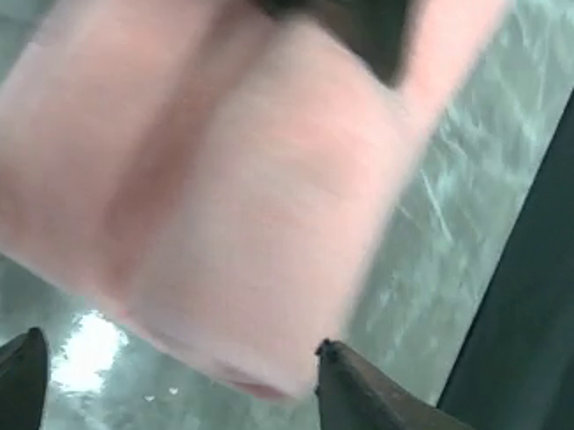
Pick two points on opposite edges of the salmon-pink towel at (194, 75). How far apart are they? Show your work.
Real size ≈ 14.3 cm
Opposite edges: (57, 5), (405, 183)
Size in pixels = √((405 - 57)² + (183 - 5)²) = 391 px
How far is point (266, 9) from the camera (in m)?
0.23
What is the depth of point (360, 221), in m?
0.23
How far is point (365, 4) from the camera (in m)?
0.20
